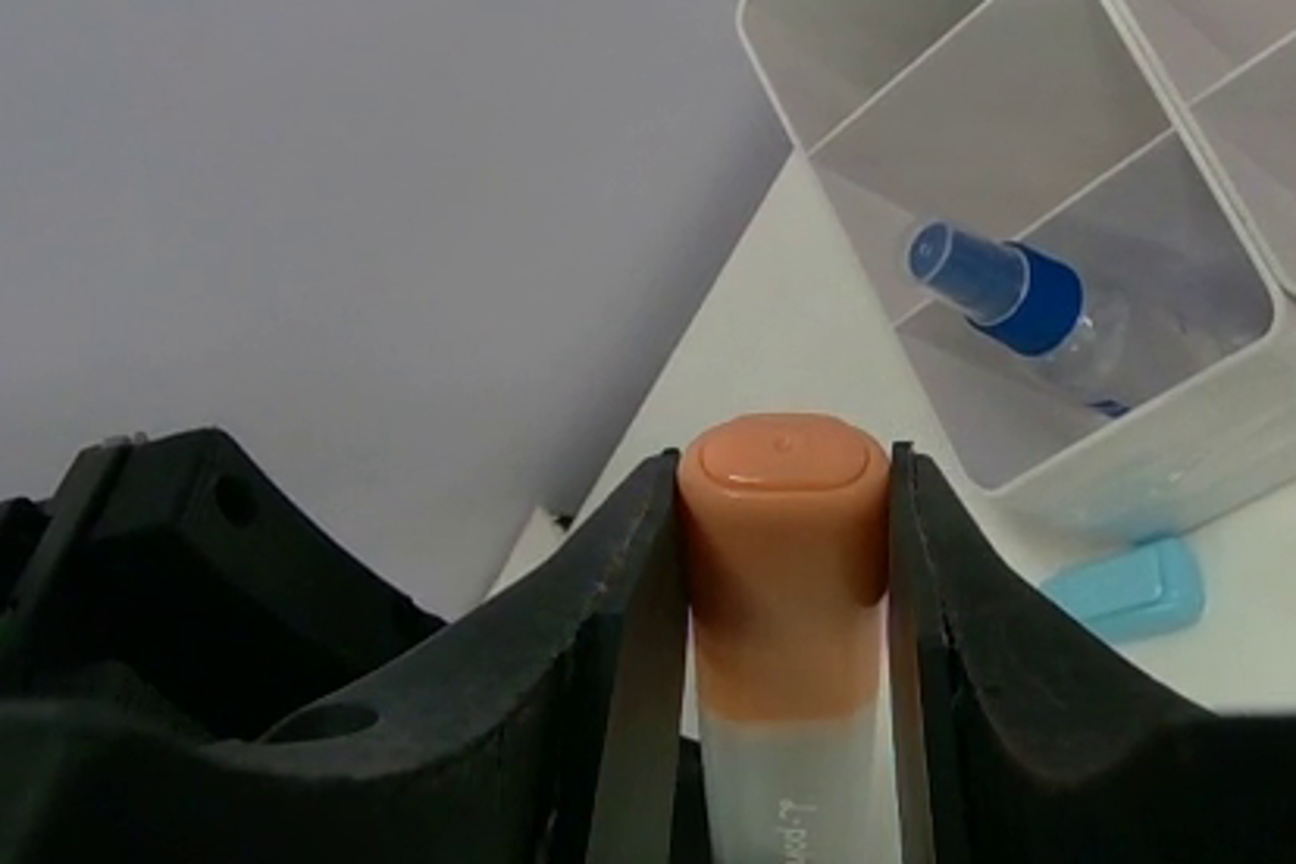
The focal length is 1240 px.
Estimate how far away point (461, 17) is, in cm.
48.8
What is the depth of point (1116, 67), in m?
0.323
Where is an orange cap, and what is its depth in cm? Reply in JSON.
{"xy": [784, 489], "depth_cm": 13.2}
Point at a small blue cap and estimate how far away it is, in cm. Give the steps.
Position in the image: (1147, 593)
Edges: (1114, 560), (1139, 637)
Span in pixels = sqrt((1139 - 1114)^2 + (637 - 560)^2) = 81 px
Physical span: about 2.2 cm
Depth = focal length * physical span / span in pixels = 1240 * 2.2 / 81 = 33.7 cm
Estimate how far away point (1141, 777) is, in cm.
3.8
